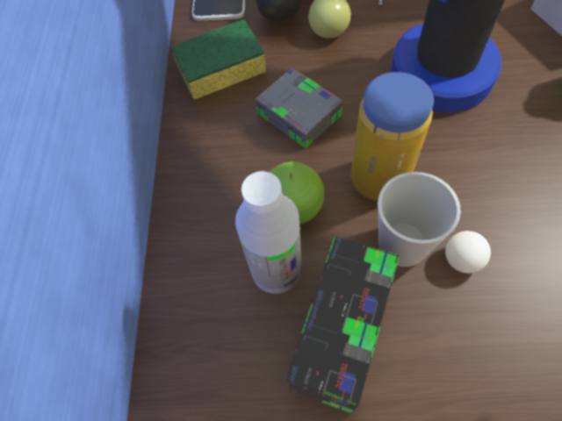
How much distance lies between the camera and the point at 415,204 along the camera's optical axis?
50.0 centimetres

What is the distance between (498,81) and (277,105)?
0.290m

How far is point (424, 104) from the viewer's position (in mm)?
431

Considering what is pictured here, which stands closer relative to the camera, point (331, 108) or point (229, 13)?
point (331, 108)

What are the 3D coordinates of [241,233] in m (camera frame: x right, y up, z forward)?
(-0.033, -0.019, 0.403)

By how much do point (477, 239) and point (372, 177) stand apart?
0.120 metres

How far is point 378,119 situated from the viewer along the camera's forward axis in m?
0.431

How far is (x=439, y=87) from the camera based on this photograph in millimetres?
578

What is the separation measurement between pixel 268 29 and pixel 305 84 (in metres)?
0.145

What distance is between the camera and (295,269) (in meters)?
0.474

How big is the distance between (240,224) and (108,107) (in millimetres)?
175

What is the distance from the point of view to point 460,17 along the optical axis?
1.663 feet

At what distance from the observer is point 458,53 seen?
547 millimetres

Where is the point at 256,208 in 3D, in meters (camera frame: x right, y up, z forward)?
(-0.018, 0.002, 0.364)

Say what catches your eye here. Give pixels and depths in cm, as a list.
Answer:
- sponge (219, 59): 61.6 cm

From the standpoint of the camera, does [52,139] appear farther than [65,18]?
No

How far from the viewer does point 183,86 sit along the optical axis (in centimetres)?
64.9

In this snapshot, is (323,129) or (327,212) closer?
(327,212)
